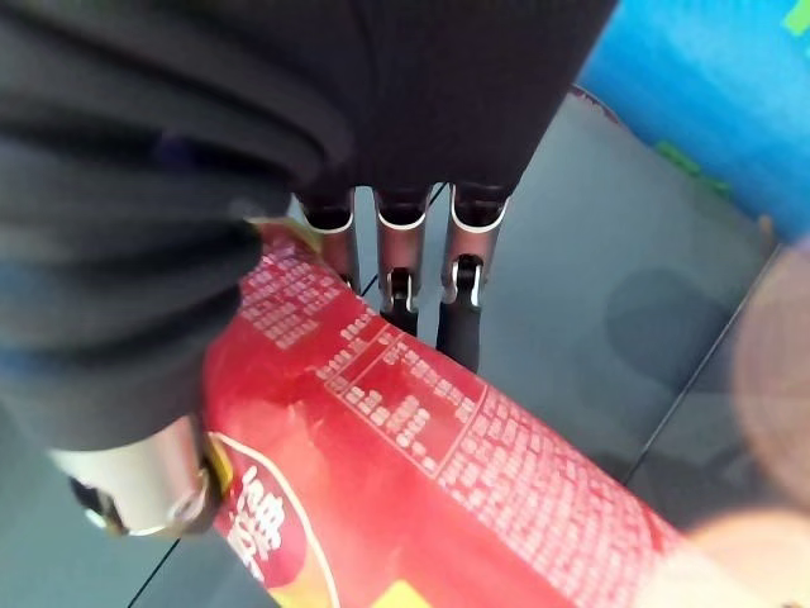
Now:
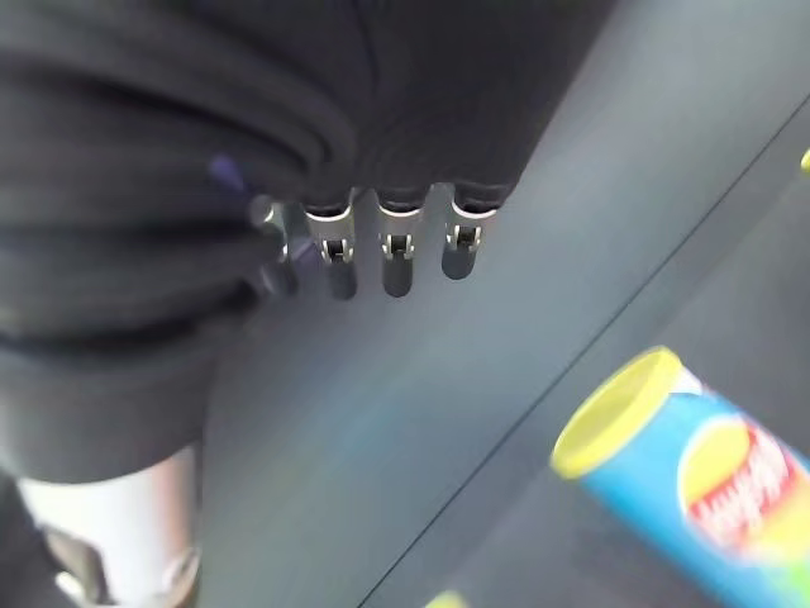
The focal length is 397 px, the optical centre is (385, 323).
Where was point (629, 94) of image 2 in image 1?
out of view
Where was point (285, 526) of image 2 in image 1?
hidden
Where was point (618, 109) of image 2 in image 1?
out of view
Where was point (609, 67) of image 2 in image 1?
out of view
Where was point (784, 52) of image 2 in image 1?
out of view
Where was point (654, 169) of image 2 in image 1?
out of view
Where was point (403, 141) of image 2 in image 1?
on the gripper
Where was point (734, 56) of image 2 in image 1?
out of view
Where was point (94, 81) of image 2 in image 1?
on the gripper
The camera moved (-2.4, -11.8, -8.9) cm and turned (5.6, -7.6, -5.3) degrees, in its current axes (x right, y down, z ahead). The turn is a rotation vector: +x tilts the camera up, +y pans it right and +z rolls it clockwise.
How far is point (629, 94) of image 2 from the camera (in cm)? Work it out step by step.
Same point in image 1: out of view, so can't triangulate
Depth by eye ≈ 37.2 cm
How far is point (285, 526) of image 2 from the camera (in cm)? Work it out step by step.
Same point in image 1: hidden, so can't triangulate
Depth by eye ≈ 39.0 cm
